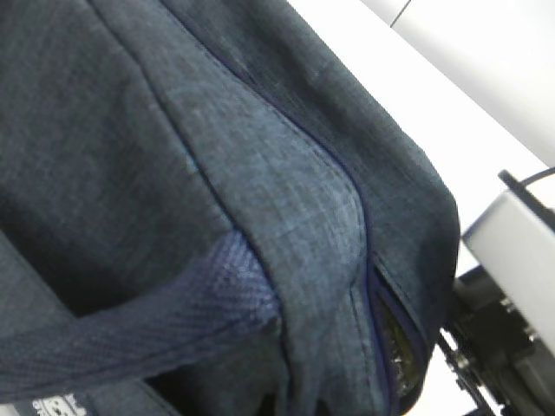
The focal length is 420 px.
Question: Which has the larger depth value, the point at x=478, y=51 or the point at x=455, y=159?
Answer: the point at x=478, y=51

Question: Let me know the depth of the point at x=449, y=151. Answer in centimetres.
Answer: 40.1 centimetres

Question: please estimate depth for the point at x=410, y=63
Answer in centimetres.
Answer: 42.8 centimetres

